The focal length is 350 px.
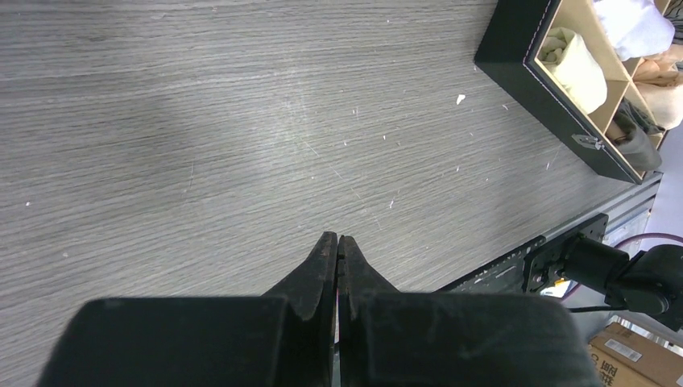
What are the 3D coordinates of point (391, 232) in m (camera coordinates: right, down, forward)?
(0.042, 0.031, 0.296)

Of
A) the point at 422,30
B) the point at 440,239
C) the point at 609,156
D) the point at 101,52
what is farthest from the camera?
the point at 609,156

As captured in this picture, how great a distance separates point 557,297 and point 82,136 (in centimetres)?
60.7

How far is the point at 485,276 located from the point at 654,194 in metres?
0.493

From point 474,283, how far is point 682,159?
20.39 inches

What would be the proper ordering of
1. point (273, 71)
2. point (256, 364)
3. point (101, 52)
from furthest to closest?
point (273, 71) > point (101, 52) > point (256, 364)

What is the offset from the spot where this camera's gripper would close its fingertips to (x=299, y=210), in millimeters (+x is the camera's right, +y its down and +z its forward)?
(-26, -8, 92)

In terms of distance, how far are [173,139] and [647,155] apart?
47.0 cm

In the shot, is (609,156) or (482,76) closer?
(482,76)

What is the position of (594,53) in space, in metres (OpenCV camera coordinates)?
(0.222, -0.125, 0.302)

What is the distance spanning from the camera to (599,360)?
630 millimetres

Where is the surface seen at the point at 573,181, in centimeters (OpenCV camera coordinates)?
(30.3, -1.8, 45.0)

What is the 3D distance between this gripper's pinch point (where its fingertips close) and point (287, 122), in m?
0.097

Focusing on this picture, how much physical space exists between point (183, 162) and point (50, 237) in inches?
2.82

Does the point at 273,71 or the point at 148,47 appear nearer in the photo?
the point at 148,47

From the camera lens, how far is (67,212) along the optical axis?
0.169 metres

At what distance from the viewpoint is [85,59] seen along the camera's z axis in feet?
0.509

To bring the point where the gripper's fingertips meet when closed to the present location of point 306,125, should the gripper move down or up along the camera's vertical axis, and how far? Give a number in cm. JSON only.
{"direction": "up", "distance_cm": 6.3}

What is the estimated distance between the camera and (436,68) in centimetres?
26.7

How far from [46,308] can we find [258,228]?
0.380 feet

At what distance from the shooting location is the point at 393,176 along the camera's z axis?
0.911 ft

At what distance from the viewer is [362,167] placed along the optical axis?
0.258 meters

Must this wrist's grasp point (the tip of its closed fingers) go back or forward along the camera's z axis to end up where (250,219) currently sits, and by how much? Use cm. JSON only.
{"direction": "forward", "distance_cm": 7.4}

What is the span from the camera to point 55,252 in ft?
0.564

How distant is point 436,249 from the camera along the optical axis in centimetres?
33.7

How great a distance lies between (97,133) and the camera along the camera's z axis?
16.6 cm

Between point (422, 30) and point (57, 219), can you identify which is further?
point (422, 30)
